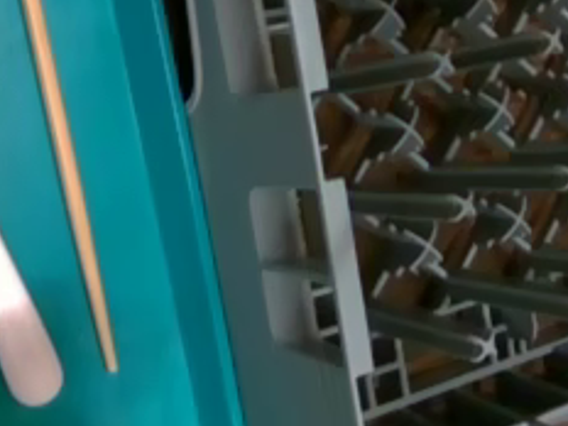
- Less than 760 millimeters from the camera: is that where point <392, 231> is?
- Yep.
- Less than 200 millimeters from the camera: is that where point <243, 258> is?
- Nope.
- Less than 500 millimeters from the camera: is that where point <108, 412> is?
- Yep.
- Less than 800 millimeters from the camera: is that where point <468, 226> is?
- Yep.
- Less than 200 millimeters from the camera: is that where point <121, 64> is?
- Nope.
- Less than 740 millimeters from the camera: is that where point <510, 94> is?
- Yep.
